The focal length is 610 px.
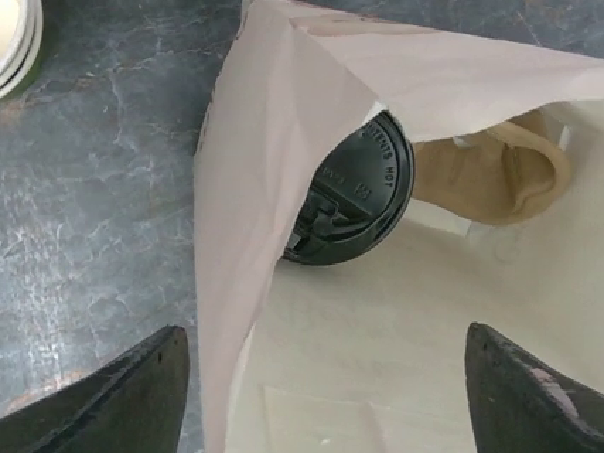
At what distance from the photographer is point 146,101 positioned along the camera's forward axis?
39.0 cm

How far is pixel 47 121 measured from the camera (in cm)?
37.7

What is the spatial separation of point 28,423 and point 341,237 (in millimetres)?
215

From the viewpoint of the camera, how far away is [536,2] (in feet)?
1.48

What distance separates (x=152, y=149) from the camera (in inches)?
15.52

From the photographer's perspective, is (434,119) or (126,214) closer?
(434,119)

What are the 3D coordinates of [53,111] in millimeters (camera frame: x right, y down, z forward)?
(-149, -69, 377)

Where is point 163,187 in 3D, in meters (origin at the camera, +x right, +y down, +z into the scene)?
(-0.088, -0.024, 0.399)

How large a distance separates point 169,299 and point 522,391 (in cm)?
33.5

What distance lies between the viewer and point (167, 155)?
0.40 metres

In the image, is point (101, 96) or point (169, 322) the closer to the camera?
point (101, 96)

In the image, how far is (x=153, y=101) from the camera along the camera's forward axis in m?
0.39

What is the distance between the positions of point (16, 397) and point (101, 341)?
6.2 centimetres

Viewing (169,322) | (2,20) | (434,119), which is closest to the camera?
(434,119)

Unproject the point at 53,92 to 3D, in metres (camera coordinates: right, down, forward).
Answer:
(-0.148, -0.079, 0.376)

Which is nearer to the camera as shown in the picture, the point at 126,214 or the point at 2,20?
the point at 2,20

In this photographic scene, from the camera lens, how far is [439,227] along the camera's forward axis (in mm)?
402

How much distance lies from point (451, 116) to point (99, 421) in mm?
95

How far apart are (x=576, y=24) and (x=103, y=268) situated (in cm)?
38.5

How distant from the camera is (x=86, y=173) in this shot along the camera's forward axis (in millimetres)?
386

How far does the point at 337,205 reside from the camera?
0.941 ft

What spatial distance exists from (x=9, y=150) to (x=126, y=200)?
0.236ft

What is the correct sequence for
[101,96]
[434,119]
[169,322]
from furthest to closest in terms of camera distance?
1. [169,322]
2. [101,96]
3. [434,119]
